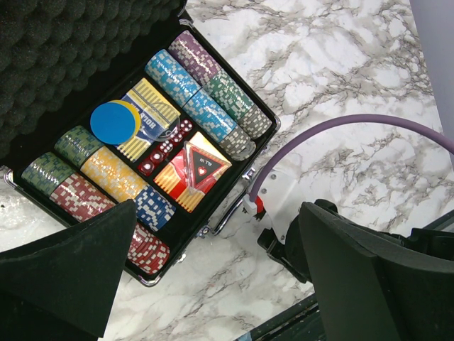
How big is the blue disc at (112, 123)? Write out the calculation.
Actual span ≈ 4.9 cm
Edges: (112, 103), (112, 144)
Apparent span = 144 − 103 = 41 px
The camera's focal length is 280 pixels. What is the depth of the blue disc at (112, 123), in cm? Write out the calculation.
Depth = focal length × actual span ÷ apparent span = 280 × 4.9 ÷ 41 = 33.5 cm
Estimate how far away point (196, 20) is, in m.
0.421
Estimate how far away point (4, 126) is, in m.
0.255
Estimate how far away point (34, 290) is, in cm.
7.4
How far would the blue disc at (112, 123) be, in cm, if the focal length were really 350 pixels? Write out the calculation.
Depth = focal length × actual span ÷ apparent span = 350 × 4.9 ÷ 41 = 41.8 cm
